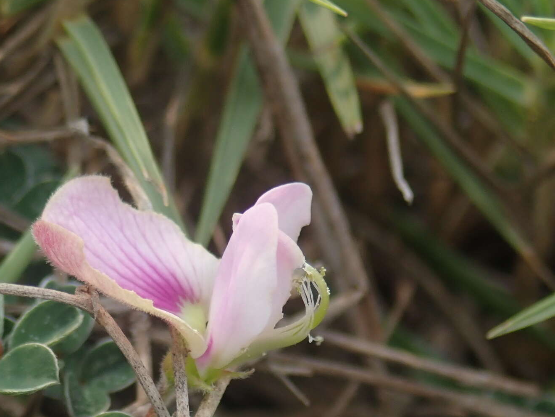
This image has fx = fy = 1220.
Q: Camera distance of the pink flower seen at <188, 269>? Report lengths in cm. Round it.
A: About 9 centimetres from the camera.
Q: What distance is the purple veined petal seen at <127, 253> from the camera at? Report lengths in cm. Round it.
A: Roughly 9 centimetres.
